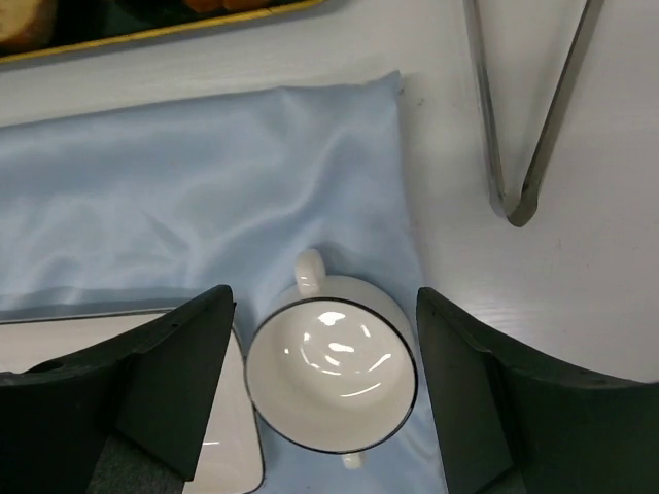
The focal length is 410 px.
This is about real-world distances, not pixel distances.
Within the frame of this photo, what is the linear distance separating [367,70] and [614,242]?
0.192 meters

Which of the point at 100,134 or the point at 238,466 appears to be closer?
the point at 100,134

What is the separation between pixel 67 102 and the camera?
0.267 m

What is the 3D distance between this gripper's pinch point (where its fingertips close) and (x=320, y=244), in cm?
11.1

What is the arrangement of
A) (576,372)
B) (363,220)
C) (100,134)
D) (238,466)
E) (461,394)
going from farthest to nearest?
(238,466), (100,134), (363,220), (461,394), (576,372)

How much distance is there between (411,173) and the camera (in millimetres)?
259

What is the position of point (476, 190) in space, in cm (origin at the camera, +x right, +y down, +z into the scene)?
(8.8, -3.4, 25.8)

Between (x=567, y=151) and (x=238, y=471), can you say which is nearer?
(x=567, y=151)

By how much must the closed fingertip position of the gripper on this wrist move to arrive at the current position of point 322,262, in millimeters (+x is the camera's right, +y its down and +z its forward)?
(-4, -7, 112)

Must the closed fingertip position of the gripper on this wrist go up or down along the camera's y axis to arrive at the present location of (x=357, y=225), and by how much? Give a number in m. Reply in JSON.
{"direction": "up", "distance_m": 0.030}

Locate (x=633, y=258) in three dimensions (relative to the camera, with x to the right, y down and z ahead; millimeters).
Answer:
(191, 10, 259)

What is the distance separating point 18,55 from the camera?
0.793 feet

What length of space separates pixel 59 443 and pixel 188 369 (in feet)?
0.158

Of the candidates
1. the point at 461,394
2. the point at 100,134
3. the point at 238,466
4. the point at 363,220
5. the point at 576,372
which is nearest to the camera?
the point at 576,372

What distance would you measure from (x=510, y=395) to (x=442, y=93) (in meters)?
0.216

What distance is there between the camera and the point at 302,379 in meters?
0.275

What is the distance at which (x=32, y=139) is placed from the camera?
0.884 ft

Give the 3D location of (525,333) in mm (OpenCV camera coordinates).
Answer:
(129, 62, 278)

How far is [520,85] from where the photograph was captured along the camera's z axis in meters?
0.241

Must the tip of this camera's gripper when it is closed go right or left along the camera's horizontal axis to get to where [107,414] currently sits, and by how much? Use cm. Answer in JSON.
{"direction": "left", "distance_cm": 3.5}

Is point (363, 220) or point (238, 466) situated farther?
point (238, 466)

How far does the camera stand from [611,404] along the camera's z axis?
0.146 feet

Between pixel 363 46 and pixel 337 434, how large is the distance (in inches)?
9.68

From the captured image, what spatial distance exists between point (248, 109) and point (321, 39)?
0.061m

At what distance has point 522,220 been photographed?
0.853ft

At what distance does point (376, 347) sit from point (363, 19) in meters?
0.203

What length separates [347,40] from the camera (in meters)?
0.243
